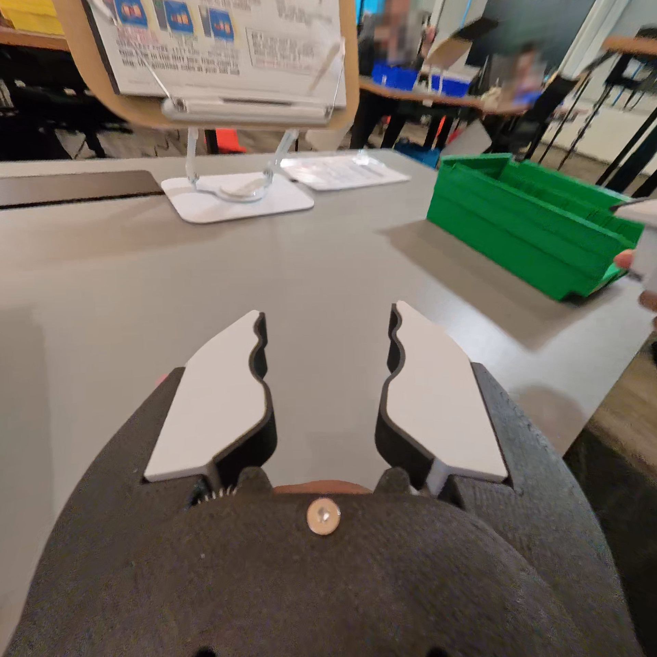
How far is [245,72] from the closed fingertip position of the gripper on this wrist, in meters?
0.350

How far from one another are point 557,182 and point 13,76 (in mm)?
2007

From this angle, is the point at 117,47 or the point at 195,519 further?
the point at 117,47

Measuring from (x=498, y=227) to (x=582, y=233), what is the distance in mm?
104

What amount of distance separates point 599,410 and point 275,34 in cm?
162.3

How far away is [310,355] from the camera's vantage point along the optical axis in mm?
265

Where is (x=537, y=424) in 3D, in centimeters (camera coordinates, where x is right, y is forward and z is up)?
(18.7, 24.7, -8.6)

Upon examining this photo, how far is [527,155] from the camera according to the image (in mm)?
3571

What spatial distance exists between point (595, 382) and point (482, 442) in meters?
0.337

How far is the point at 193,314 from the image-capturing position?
10.96 inches

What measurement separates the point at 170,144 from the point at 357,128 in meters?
1.805

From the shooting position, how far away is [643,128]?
2110 millimetres

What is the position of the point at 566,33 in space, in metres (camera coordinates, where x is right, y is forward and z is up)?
(3.411, 3.945, 4.229)

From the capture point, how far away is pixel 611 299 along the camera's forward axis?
1.365 feet

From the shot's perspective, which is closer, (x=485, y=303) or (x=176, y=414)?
(x=176, y=414)

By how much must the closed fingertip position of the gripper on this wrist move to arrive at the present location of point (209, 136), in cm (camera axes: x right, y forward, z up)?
(-75.8, 161.5, 121.6)

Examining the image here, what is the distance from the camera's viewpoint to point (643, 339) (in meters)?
0.356

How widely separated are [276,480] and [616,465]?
362mm

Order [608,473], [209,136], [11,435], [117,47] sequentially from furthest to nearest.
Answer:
[209,136], [608,473], [117,47], [11,435]

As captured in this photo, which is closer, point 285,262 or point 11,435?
point 11,435

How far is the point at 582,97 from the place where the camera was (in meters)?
4.036

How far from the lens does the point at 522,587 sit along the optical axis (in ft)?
0.136

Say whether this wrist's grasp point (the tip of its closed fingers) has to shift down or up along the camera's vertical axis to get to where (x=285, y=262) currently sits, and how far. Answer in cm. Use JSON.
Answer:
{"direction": "up", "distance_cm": 7.7}

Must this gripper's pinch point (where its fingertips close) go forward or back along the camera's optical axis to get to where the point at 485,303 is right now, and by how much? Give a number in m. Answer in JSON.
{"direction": "forward", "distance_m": 0.221}

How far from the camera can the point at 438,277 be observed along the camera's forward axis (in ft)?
1.287

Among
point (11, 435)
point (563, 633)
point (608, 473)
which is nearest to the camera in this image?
point (563, 633)

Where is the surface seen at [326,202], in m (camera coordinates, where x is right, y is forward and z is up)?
(-0.004, 0.520, 0.238)
